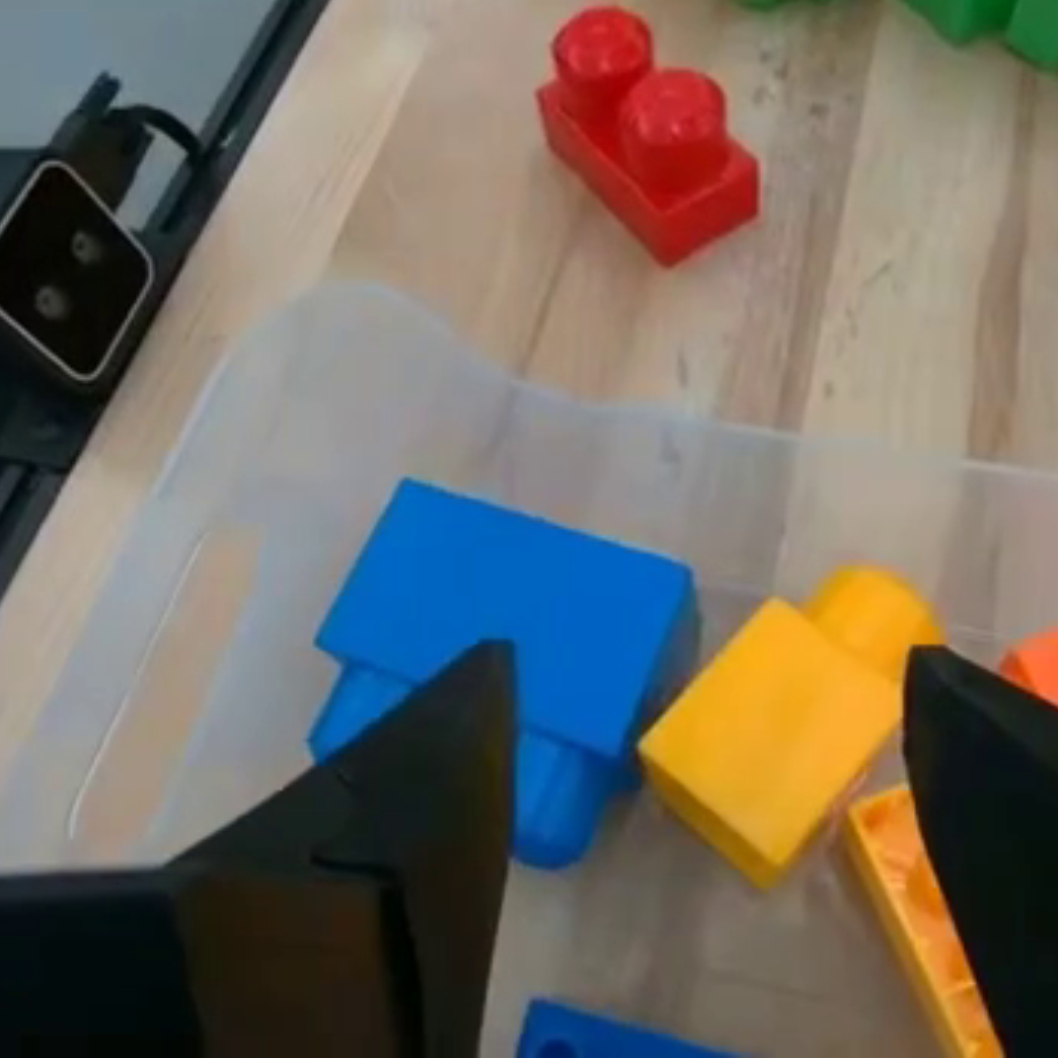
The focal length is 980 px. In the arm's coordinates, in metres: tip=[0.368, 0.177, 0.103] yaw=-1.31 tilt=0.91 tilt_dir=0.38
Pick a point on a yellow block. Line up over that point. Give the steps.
Yellow block: at (776, 728)
Going straight down, the gripper lands at: (750, 820)
Gap right in the picture ≈ 0.005 m
Gap up in the picture ≈ 0.016 m
Picture right, in the arm's axes = (cos(yaw), sin(yaw)) = (cos(-1.31), sin(-1.31)) = (0.258, -0.966)
Picture up, in the arm's axes = (-sin(yaw), cos(yaw)) = (0.966, 0.258)
Move = gap right × picture right + gap up × picture up = 0.005 × (0.258, -0.966) + 0.016 × (0.966, 0.258) = (0.017, -0.001) m
Target = tip + move = (0.368, 0.177) + (0.017, -0.001) = (0.385, 0.176) m
Distance to move = √(0.017² + (-0.001)²) = 0.017 m
Lined up already (within 0.02 m)? 0.017 < 0.02, so yes
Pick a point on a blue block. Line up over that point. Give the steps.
Blue block: at (472, 573)
Going straight down, the gripper lands at: (750, 820)
Gap right in the picture ≈ -0.049 m
Gap up in the picture ≈ 0.047 m
Picture right, in the arm's axes = (cos(yaw), sin(yaw)) = (cos(-1.31), sin(-1.31)) = (0.258, -0.966)
Picture up, in the arm's axes = (-sin(yaw), cos(yaw)) = (0.966, 0.258)
Move = gap right × picture right + gap up × picture up = -0.049 × (0.258, -0.966) + 0.047 × (0.966, 0.258) = (0.033, 0.059) m
Target = tip + move = (0.368, 0.177) + (0.033, 0.059) = (0.401, 0.236) m
Distance to move = √(0.033² + 0.059²) = 0.068 m
Lined up already (within 0.02 m)? 0.068 ≥ 0.02, so no
